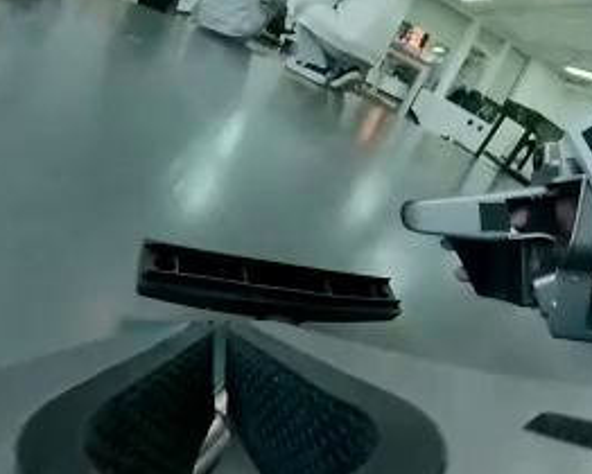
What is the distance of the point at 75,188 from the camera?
0.357 metres

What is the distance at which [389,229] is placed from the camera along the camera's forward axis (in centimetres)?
69.9

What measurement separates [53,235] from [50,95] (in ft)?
1.211

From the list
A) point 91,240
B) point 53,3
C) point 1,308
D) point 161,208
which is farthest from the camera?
point 53,3

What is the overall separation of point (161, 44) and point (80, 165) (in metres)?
1.072

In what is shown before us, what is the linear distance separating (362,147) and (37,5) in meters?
1.416

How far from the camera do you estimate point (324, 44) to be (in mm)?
1779

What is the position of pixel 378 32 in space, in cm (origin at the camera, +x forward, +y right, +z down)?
(171.4, 51.2, -111.5)

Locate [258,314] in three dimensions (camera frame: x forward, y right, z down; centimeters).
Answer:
(31.8, -3.3, 7.2)

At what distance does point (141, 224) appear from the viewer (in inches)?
14.83

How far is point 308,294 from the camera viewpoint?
32.2cm

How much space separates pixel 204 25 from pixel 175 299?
2.239 metres

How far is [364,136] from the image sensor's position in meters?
1.279

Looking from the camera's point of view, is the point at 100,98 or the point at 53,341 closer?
the point at 53,341

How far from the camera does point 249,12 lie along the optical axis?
74.39 inches

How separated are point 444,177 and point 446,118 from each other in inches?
170.35

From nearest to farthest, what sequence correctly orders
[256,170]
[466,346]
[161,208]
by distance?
[161,208]
[466,346]
[256,170]

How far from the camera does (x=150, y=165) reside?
0.476 m

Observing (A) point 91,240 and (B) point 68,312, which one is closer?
(B) point 68,312

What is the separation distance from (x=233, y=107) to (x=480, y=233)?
2.614 ft

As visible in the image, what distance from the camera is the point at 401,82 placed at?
24.455 feet

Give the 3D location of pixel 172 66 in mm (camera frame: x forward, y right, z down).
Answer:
(953, -387, -547)

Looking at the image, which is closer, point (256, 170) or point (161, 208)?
point (161, 208)
